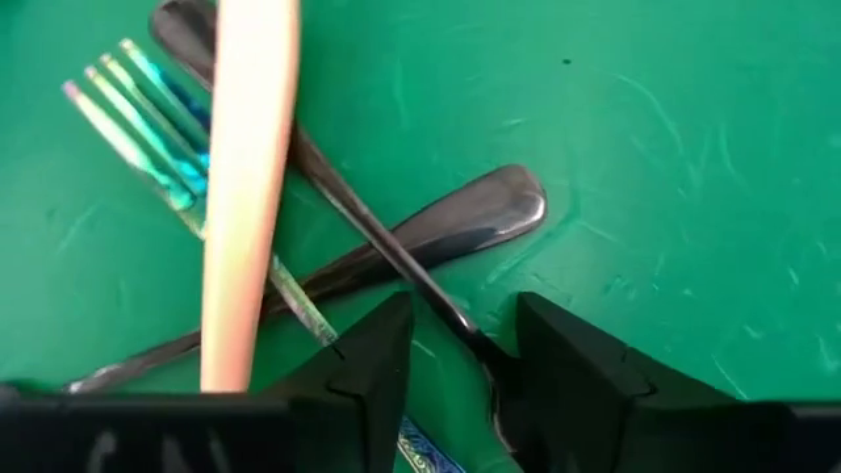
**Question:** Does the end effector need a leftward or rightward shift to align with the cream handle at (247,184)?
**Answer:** left

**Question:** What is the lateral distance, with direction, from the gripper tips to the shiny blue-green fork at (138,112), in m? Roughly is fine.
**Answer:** left: 0.08 meters

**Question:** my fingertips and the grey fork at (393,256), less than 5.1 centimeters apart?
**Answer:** yes

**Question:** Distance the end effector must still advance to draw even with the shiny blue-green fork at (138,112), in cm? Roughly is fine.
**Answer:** roughly 1 centimeter

